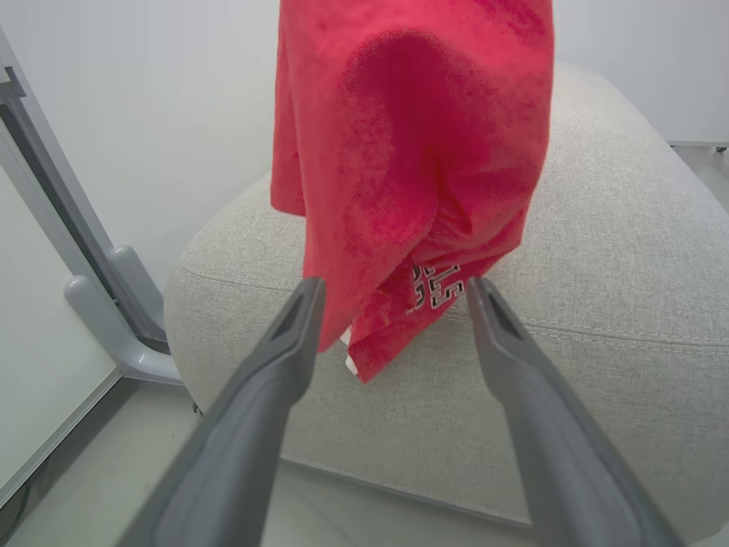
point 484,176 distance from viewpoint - 12.4 cm
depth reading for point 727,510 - 24.1 cm
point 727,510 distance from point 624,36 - 123.2 cm
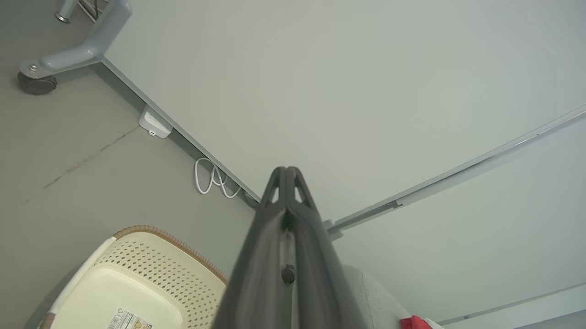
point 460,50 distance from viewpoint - 56.4 cm
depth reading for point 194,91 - 65.5 cm
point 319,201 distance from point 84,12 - 108.3 cm
